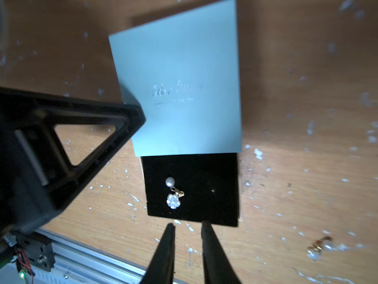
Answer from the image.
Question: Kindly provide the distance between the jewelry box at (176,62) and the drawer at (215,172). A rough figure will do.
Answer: approx. 82 millimetres

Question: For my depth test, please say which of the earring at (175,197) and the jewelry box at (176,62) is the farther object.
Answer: the earring

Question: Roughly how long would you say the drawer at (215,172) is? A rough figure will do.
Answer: approx. 83 millimetres

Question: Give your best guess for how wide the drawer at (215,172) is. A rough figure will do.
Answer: approx. 58 millimetres

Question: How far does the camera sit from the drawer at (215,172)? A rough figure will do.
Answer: approx. 128 millimetres

